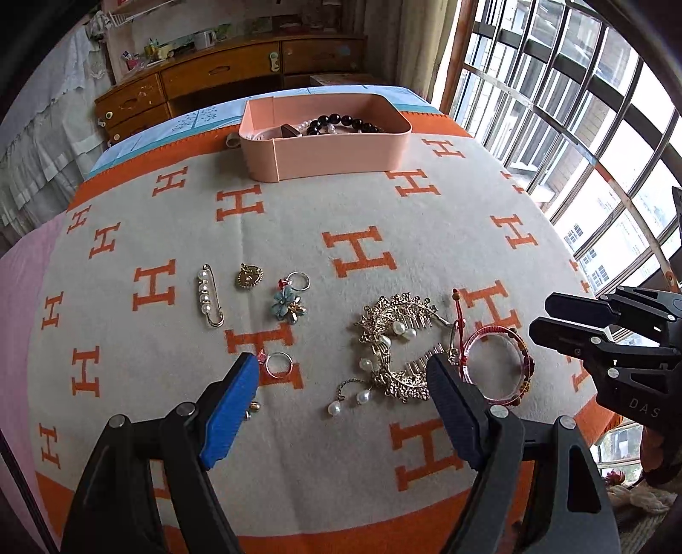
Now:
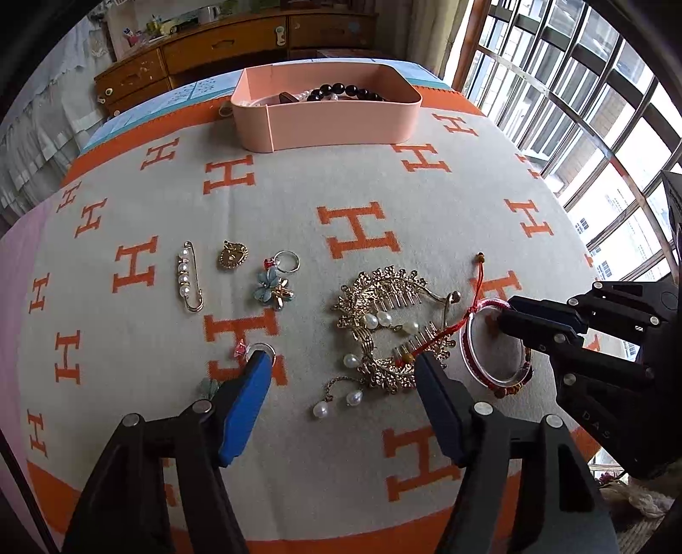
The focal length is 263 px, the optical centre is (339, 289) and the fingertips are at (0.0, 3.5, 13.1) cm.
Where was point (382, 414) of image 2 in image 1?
[388, 409]
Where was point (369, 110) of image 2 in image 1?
[364, 141]
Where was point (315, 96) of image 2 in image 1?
[313, 127]
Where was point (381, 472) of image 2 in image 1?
[390, 463]
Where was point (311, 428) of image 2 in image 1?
[326, 425]
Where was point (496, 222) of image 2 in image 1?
[482, 237]
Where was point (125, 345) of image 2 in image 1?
[147, 358]
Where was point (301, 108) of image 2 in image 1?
[304, 141]
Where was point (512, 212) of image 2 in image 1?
[497, 227]
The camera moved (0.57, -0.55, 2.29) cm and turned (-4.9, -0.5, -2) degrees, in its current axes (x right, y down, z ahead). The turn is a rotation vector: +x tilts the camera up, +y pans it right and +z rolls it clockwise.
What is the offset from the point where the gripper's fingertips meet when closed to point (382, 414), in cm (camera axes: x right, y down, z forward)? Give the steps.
Match in image 1: (388, 409)
Lens distortion: small
Corrected for the turn = (388, 409) rotated by (4.9, 0.5, 2) degrees = (385, 385)
Parallax in y = 385 − 414 = -29 px
Pixels from centre = 385 − 289 = 96 px
Depth = (focal length × move down − pixels from centre × move ahead) ÷ parallax = (263 × (-0.55) − 96 × 2.29) ÷ (-29) = (-144.65 − 219.84) ÷ (-29) = -364.49 ÷ (-29) = 12.6 cm
Right of the camera ≈ 2.3 cm
Down from the camera ≈ 6.6 cm
From the fingertips = (right, down, depth) − fingertips = (2.3, 6.6, 12.6) − (0.0, 3.5, 13.1) = (2.3, 3.1, -0.5) cm
Is that point where the fingertips would close? no
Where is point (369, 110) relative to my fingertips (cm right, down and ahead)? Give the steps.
Match in image 1: (364, 141)
Lens distortion: too large to triangulate
Depth by eye ≈ 18.4 cm
Right of the camera ≈ 2.5 cm
Down from the camera ≈ -15.2 cm
From the fingertips = (right, down, depth) − fingertips = (2.5, -15.2, 18.4) − (0.0, 3.5, 13.1) = (2.5, -18.7, 5.3) cm
Is that point where the fingertips would close? no
